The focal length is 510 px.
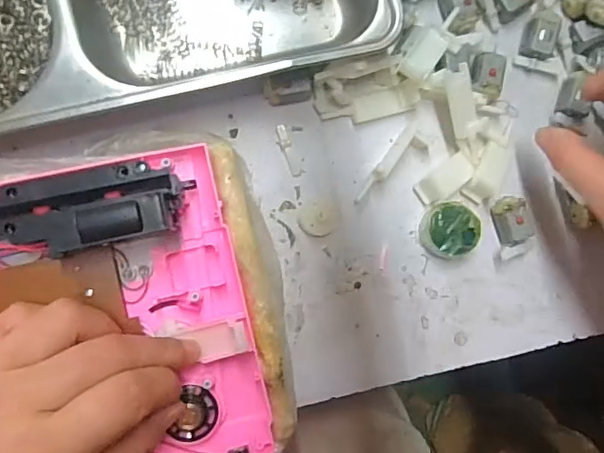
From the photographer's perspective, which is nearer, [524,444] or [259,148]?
[259,148]

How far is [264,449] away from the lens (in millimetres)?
266

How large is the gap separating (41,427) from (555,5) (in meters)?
0.369

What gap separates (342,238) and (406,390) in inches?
31.13

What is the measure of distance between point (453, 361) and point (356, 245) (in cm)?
9.4

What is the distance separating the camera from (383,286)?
31.6 centimetres

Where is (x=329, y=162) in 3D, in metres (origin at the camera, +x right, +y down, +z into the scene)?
(0.017, -0.039, 0.314)

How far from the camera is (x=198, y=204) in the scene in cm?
27.3

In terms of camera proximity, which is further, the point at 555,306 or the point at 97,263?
the point at 555,306

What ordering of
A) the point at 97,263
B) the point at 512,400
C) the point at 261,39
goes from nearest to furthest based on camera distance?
the point at 97,263 → the point at 261,39 → the point at 512,400

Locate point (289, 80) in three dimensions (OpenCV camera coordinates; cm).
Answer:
(-0.7, -8.4, 29.6)

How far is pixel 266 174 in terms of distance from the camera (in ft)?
1.013

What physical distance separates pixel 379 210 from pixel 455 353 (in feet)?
0.329

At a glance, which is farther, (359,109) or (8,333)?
(359,109)

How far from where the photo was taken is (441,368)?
0.317 m

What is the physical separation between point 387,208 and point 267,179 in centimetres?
7.5

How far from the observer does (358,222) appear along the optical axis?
31.4cm

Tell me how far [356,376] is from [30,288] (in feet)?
0.601

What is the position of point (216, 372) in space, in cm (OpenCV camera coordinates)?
(-4.5, 7.7, 27.3)

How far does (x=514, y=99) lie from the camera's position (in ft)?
1.083

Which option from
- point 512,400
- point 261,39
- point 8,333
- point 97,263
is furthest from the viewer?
point 512,400

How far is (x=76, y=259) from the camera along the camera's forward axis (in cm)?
25.9

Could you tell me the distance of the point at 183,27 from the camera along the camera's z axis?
295mm
